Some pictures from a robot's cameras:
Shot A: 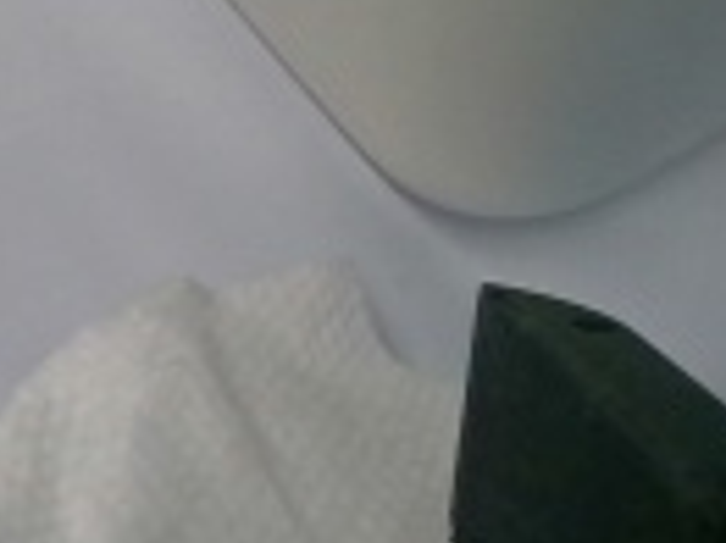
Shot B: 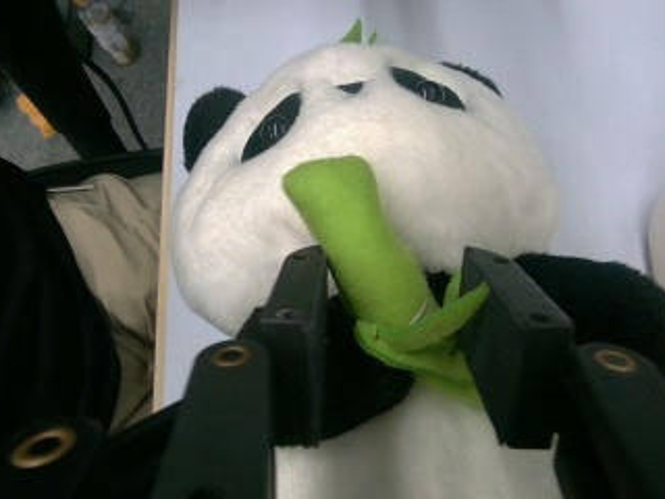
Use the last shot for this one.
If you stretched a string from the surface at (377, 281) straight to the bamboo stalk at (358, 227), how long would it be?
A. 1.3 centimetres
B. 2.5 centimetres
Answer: A
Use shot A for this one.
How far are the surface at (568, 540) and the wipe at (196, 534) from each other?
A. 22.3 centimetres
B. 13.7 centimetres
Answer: B
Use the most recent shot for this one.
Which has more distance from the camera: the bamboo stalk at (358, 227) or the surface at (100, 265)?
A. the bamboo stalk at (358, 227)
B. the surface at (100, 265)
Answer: B
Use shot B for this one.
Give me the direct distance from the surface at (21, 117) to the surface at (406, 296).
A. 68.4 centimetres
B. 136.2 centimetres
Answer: B
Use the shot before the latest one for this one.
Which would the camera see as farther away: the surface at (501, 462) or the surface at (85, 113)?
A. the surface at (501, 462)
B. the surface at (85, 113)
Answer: B
